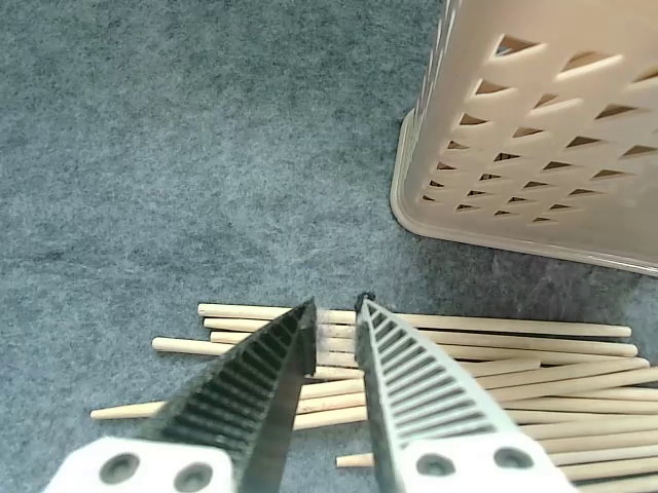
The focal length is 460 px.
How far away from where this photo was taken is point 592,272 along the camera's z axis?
8.61 inches

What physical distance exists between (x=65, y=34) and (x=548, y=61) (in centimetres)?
26.5

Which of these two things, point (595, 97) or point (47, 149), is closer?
point (595, 97)

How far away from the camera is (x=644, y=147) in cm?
13.0

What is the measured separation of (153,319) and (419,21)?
215 millimetres

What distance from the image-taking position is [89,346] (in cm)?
20.9

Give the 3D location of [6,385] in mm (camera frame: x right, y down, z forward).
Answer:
(-141, 62, 204)

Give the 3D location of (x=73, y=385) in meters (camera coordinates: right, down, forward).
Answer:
(-0.111, 0.061, 0.204)

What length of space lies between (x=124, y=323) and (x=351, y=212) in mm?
117

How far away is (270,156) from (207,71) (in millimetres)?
64

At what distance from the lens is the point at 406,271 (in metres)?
0.219

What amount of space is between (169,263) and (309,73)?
0.414ft

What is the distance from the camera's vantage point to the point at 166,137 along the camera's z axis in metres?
0.242

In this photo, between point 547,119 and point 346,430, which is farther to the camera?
point 346,430

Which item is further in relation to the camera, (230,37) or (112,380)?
(230,37)

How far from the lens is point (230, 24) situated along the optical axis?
265mm

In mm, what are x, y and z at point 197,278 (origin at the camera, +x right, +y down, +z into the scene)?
(-61, 16, 218)

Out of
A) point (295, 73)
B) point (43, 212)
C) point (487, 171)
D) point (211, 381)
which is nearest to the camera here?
point (211, 381)

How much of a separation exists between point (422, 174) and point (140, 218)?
13.8 cm

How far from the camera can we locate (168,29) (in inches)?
10.37

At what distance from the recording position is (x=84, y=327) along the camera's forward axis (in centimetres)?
21.1

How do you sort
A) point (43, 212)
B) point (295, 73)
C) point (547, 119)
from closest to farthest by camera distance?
point (547, 119), point (43, 212), point (295, 73)

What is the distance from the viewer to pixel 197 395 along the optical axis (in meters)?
0.095
